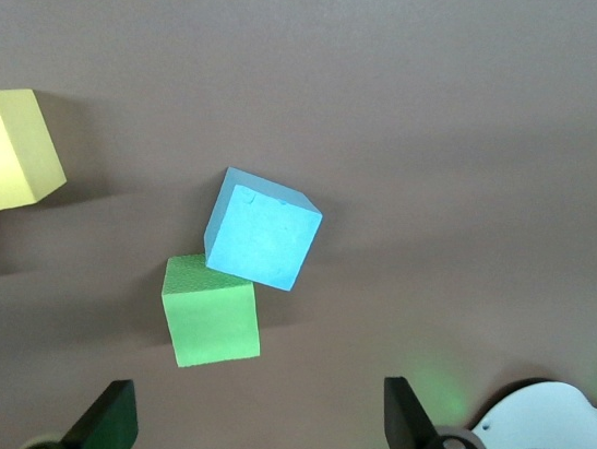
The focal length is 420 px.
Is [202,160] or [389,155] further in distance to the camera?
[389,155]

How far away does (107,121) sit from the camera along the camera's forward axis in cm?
28.7

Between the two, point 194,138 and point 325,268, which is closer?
point 194,138

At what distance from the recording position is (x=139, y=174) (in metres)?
0.30

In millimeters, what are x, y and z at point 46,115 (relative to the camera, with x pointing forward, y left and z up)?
(278, 169, 73)

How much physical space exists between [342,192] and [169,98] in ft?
0.48

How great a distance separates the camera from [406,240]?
365 millimetres

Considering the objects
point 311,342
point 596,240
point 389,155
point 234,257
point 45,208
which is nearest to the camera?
point 234,257

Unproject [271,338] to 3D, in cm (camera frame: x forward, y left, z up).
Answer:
(36.9, 2.4, -10.0)

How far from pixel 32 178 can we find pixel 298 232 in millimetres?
162

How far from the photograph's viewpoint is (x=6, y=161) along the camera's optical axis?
228mm

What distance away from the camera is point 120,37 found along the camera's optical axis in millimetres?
273

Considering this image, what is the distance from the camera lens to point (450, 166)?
13.78 inches

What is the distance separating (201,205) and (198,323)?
0.293ft

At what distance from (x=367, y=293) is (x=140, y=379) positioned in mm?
210

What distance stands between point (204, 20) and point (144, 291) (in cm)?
20.4

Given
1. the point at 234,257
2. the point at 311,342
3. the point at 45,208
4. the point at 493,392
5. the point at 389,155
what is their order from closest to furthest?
the point at 234,257
the point at 45,208
the point at 389,155
the point at 311,342
the point at 493,392

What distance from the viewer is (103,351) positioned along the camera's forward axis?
34.0cm

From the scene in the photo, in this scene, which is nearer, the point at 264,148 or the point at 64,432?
the point at 264,148

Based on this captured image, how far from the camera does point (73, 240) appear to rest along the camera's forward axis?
306 millimetres

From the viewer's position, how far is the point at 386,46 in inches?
12.15

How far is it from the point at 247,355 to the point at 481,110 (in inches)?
10.33

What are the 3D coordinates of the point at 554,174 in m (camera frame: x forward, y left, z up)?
(0.373, -0.224, 0.044)
